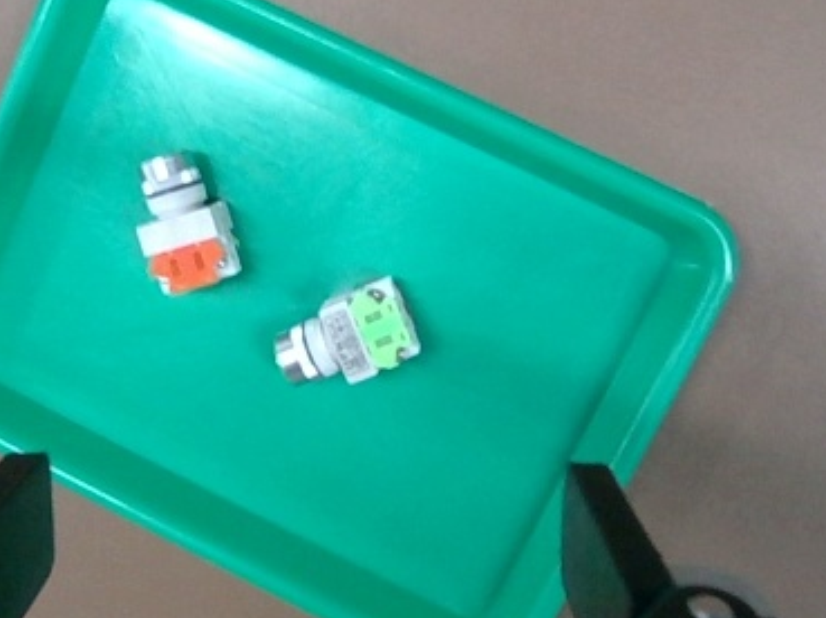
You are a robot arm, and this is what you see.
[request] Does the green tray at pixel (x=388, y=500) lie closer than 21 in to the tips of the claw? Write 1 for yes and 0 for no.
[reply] 1
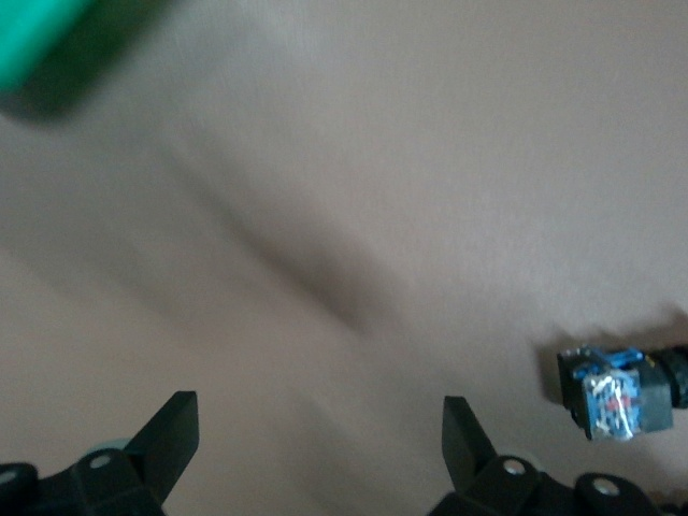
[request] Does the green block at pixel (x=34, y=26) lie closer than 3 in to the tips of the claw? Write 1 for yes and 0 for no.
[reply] 0
